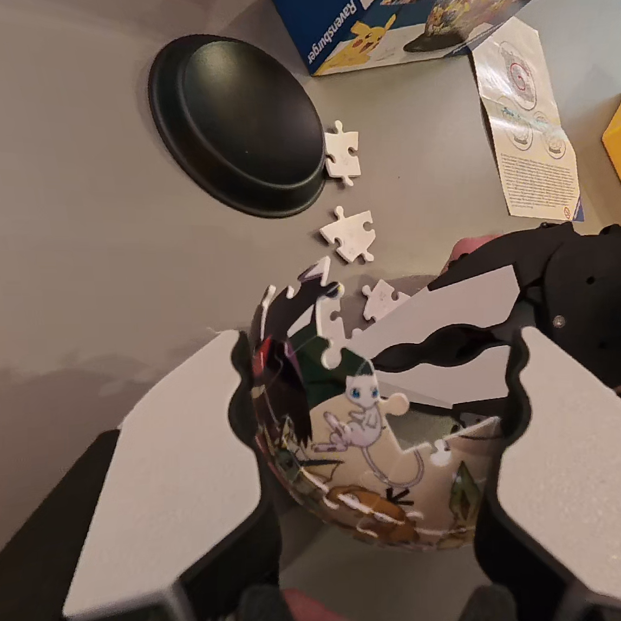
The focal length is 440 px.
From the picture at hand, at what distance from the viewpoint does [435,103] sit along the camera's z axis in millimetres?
335

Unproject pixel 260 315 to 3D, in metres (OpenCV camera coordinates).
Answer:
(-0.015, 0.003, 0.149)

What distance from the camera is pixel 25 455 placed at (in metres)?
0.156

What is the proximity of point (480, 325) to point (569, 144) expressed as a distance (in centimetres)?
36.2

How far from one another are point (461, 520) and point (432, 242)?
21.5 centimetres

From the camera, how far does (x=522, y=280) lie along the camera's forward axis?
0.191 m

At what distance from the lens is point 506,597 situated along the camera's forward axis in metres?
0.051

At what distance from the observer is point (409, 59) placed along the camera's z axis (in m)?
0.320

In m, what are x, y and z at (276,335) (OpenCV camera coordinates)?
(-0.009, 0.008, 0.134)

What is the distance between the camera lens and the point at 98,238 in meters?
0.188

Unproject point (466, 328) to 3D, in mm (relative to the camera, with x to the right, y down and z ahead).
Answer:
(82, 10, 215)

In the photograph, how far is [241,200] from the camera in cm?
22.1

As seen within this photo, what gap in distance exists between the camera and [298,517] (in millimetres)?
195

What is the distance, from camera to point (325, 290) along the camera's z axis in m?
0.134
